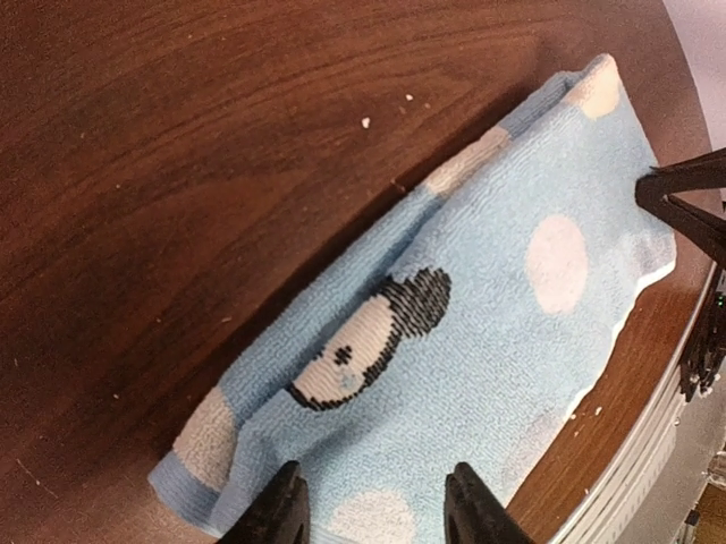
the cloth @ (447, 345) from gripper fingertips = 51 mm.
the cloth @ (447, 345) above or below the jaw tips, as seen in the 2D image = Above.
